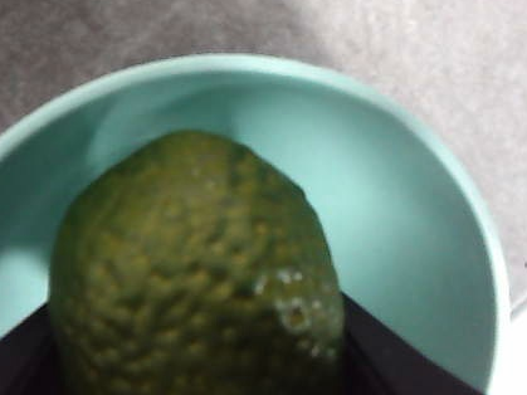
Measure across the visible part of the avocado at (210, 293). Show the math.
Actual size ≈ 4.4 cm
Opposite edges: (49, 293), (340, 293)
Size in the image = 340 - 49 = 291 px
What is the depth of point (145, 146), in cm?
9.2
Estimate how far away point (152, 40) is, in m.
0.148
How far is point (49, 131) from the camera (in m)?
0.100
